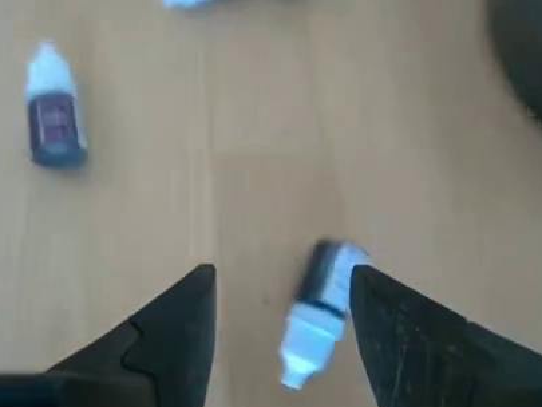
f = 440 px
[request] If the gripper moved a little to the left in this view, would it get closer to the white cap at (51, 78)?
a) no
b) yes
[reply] b
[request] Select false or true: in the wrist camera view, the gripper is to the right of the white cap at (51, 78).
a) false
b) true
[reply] b
